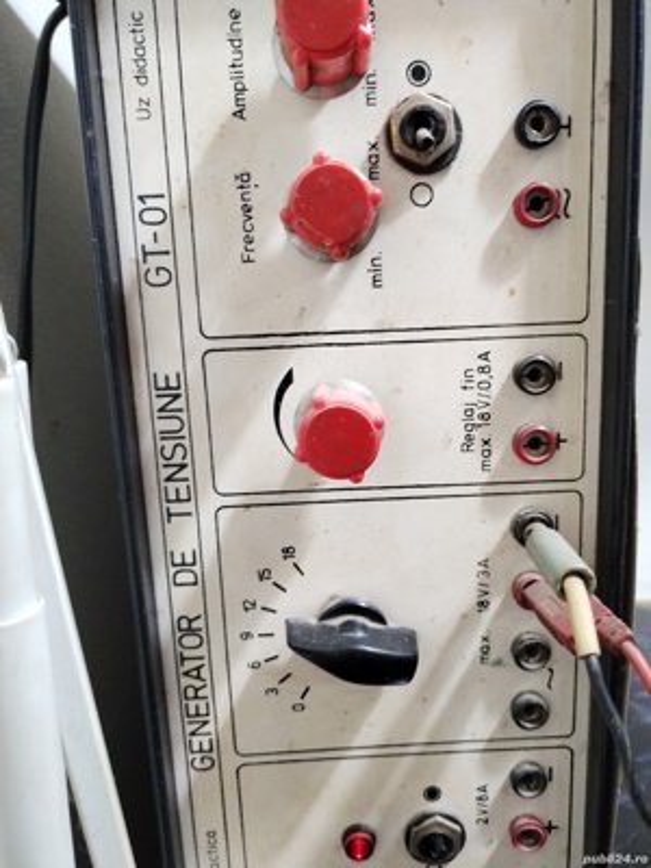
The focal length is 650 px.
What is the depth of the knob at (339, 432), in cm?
17.1
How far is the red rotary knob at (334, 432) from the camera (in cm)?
17.1
